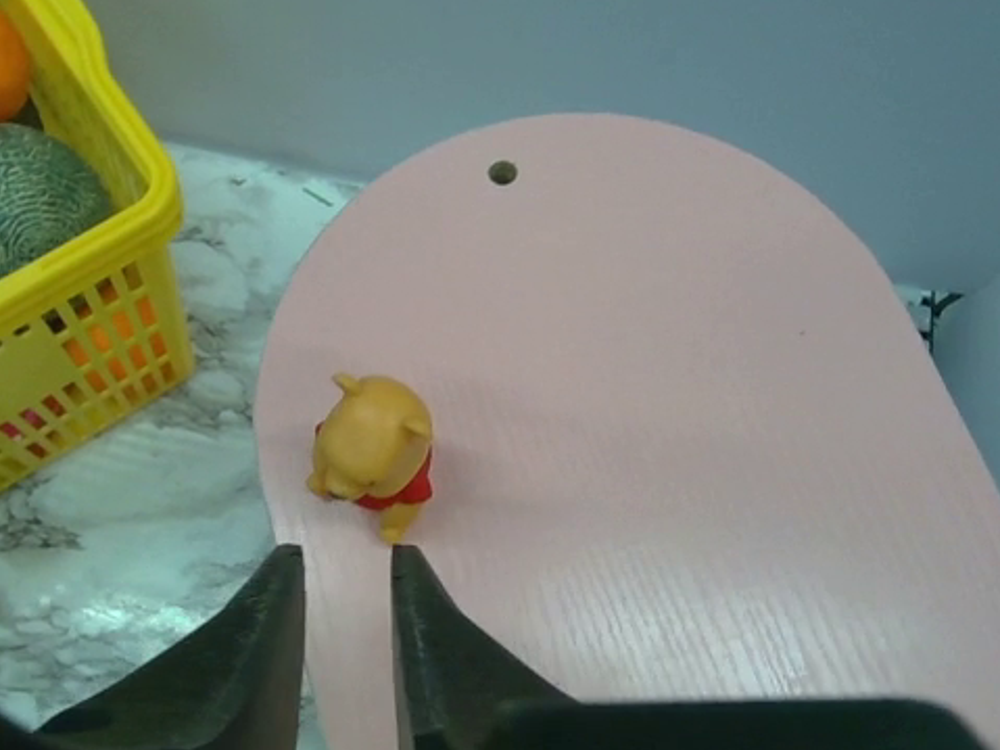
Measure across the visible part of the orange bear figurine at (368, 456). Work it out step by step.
True size ≈ 2.5 cm
Edges: (313, 447), (428, 466)
Size in pixels = √((428 − 313)² + (466 − 447)²) = 117 px
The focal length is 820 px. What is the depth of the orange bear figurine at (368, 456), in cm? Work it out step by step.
Depth = focal length × true size / size in pixels = 820 × 2.5 / 117 = 17.5 cm
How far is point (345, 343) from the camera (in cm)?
22.6
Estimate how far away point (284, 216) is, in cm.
65.1
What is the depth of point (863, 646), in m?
0.20
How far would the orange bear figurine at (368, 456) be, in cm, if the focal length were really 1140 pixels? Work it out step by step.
Depth = focal length × true size / size in pixels = 1140 × 2.5 / 117 = 24.4 cm
